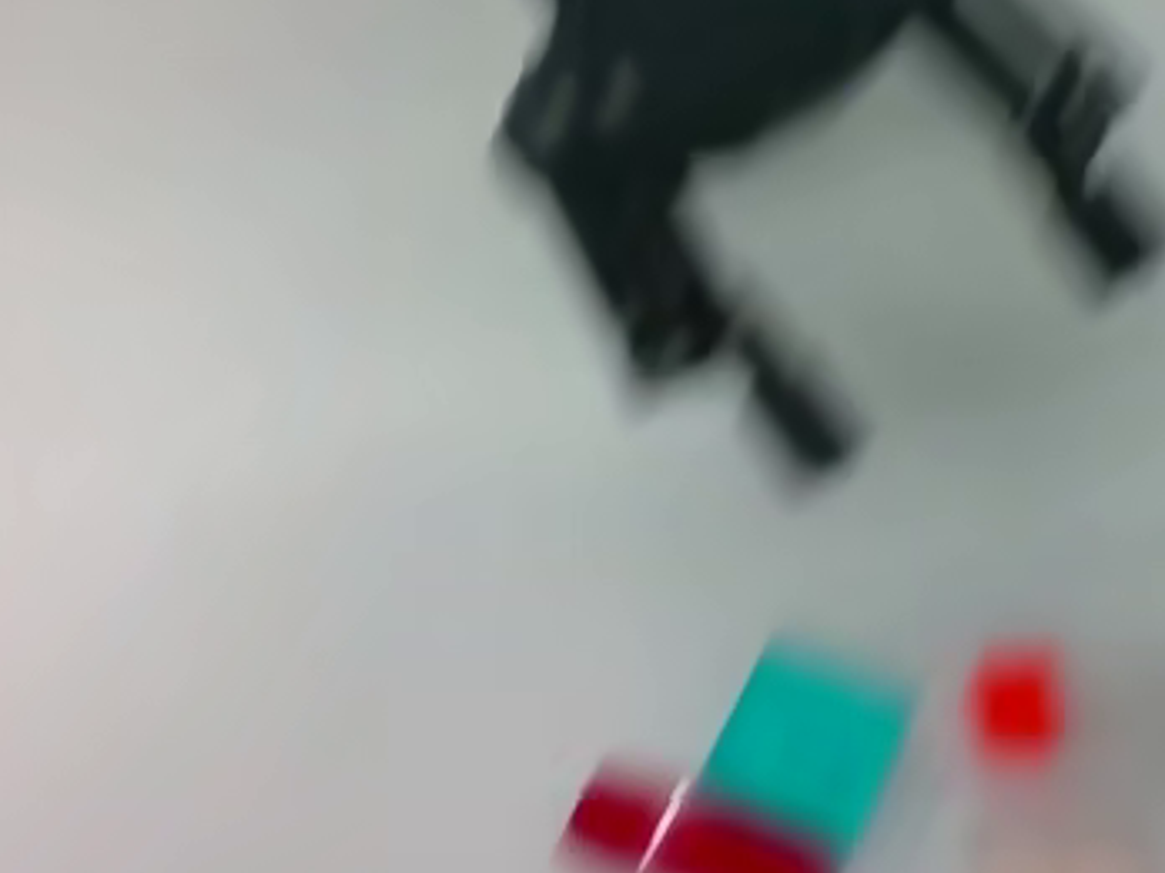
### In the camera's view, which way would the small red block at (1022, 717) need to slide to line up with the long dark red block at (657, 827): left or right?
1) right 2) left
2)

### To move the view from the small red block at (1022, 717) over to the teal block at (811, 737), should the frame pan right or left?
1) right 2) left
2)

